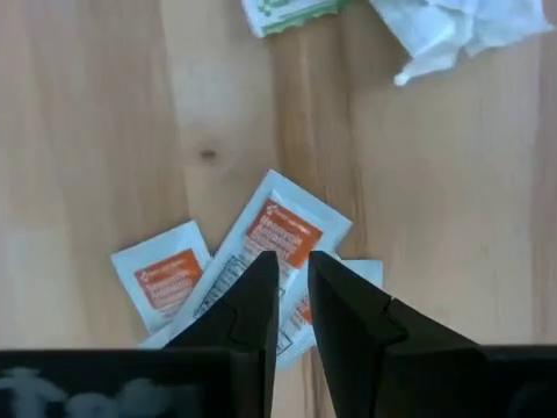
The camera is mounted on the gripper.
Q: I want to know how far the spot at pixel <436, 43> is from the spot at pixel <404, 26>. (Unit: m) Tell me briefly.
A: Somewhere around 0.010m.
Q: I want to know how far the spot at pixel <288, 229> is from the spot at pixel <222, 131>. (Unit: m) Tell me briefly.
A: Somewhere around 0.038m.
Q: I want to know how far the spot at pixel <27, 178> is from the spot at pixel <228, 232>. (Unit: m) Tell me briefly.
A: Somewhere around 0.071m.
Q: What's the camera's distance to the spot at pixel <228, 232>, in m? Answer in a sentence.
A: I'd say 0.127m.
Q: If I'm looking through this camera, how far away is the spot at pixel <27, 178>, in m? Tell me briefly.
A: Around 0.124m.
